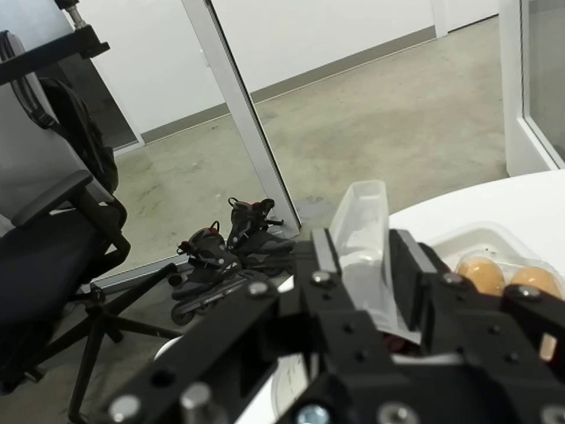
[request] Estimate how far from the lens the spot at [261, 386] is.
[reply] 12.1 cm
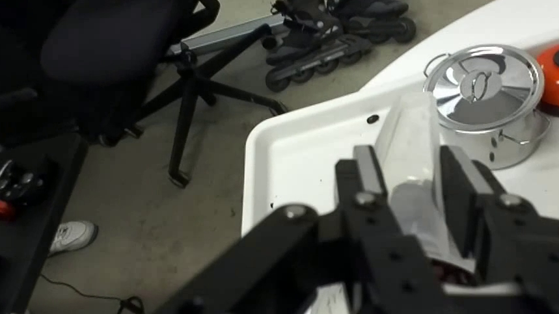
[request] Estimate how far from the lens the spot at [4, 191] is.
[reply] 49.7 cm
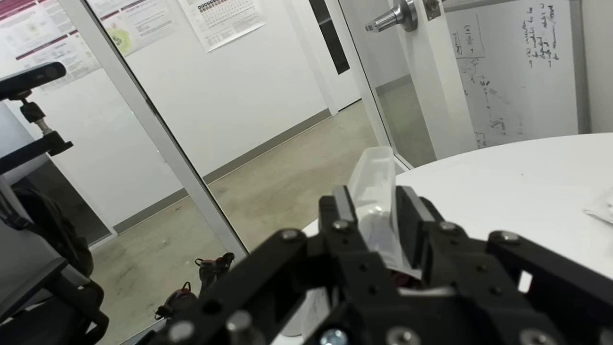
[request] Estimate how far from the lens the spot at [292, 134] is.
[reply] 328.3 cm
